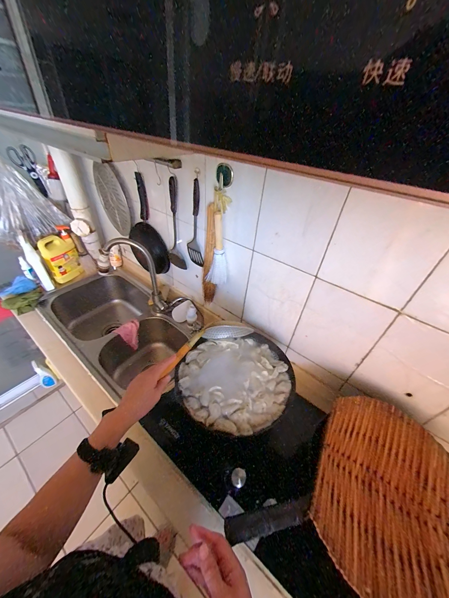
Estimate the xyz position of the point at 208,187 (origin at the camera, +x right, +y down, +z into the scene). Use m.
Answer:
(-0.049, -0.337, 0.684)

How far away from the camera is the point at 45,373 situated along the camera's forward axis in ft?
4.795

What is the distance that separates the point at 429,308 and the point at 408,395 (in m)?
0.273

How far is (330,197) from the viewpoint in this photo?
1.597ft

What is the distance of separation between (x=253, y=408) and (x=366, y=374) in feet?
1.148

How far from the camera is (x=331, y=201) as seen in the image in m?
0.492

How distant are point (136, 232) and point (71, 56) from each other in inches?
28.43

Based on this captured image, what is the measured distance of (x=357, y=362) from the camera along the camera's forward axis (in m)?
0.658

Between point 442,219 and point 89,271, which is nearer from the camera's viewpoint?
point 442,219

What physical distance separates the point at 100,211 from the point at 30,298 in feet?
1.677

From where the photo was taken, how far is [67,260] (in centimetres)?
109.8

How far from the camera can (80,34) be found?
845 mm

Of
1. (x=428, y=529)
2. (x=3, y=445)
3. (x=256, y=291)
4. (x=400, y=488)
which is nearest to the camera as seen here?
(x=428, y=529)

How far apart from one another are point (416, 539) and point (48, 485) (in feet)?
2.169

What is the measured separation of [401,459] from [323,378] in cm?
27.2

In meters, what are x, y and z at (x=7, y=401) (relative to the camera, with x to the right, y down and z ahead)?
(-1.310, 0.619, 1.365)

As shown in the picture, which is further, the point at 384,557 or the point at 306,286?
the point at 306,286

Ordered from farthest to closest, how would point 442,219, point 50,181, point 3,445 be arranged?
point 3,445 → point 50,181 → point 442,219

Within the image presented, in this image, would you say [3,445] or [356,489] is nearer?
[356,489]

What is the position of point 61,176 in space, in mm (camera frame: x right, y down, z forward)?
(-723, -542, 1003)

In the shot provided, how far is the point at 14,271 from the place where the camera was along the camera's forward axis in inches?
43.64

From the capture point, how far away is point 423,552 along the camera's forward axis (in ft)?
1.348

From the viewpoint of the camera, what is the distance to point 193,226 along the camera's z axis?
812mm
